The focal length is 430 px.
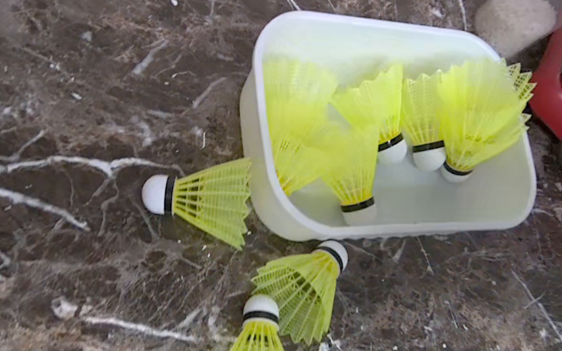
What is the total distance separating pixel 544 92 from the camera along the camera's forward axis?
20.30 inches

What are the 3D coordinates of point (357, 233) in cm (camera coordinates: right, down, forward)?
(5.0, 3.9, 31.1)

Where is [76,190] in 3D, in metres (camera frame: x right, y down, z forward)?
(-0.149, 0.010, 0.297)

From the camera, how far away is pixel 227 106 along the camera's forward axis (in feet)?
1.237

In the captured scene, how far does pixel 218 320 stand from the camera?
31.3 centimetres

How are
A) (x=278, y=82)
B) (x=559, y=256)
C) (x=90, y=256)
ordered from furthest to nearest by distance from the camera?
(x=559, y=256) → (x=278, y=82) → (x=90, y=256)

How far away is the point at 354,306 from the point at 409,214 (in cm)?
10.0

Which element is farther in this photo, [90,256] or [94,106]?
[94,106]

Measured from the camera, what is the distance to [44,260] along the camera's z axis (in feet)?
0.891

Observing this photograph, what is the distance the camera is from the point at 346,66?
0.412 meters

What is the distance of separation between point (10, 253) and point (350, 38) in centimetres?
30.2

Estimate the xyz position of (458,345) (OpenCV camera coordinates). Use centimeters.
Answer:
(15.4, 14.4, 40.4)

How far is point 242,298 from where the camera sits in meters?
0.328

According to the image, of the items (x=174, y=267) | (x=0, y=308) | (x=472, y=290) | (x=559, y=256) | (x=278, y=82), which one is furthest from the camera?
(x=559, y=256)

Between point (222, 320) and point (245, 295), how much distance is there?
2.7 centimetres

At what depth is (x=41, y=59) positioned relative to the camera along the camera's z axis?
1.040 ft

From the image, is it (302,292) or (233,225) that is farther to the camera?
(302,292)

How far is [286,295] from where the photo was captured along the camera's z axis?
31.9 cm

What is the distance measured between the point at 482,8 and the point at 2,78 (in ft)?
1.611

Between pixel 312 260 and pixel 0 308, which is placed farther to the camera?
pixel 312 260

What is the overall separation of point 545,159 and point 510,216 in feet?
0.577

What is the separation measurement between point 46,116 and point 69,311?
0.447ft

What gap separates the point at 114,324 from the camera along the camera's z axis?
279 mm
